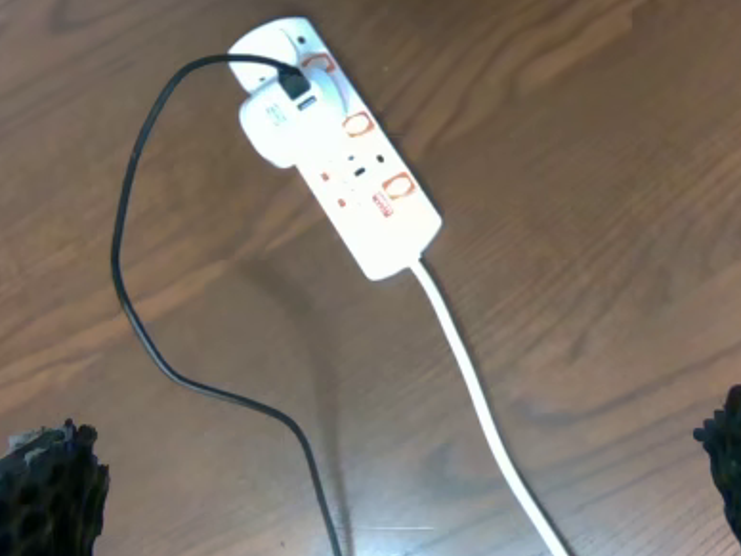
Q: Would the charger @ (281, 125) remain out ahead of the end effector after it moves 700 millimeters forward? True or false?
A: false
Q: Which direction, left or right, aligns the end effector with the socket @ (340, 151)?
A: left
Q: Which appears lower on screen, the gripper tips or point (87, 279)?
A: the gripper tips
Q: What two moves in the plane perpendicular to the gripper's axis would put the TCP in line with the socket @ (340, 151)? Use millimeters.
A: left 31 millimeters and down 58 millimeters
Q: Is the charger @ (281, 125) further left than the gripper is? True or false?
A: true
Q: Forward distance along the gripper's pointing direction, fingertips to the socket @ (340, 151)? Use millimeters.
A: 350 millimeters
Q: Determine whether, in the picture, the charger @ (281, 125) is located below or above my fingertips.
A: above
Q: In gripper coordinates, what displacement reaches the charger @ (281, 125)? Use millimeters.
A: left 69 millimeters, down 34 millimeters and forward 331 millimeters
